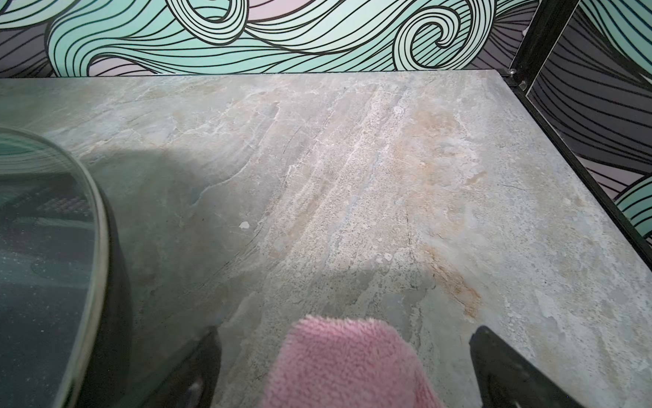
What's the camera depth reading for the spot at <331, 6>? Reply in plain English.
In camera coordinates, the spot at <331, 6> has a depth of 0.350 m.

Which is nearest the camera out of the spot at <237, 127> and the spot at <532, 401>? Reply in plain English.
Between the spot at <237, 127> and the spot at <532, 401>, the lens is nearest to the spot at <532, 401>.

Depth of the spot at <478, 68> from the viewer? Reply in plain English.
In this image, the depth of the spot at <478, 68> is roughly 0.393 m.

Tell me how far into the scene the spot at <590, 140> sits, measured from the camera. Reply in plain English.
From the lens, the spot at <590, 140> is about 0.282 m away.

